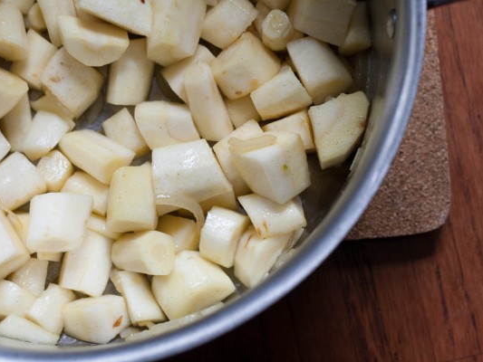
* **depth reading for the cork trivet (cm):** 45
